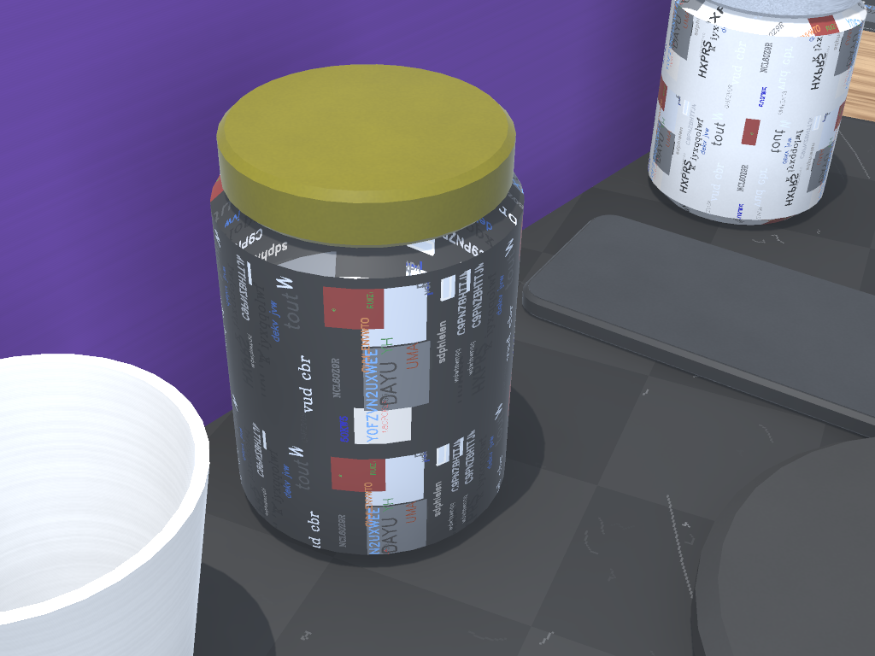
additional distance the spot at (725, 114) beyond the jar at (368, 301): 18cm
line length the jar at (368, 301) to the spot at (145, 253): 8cm
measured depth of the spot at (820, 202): 50cm
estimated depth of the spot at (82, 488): 29cm
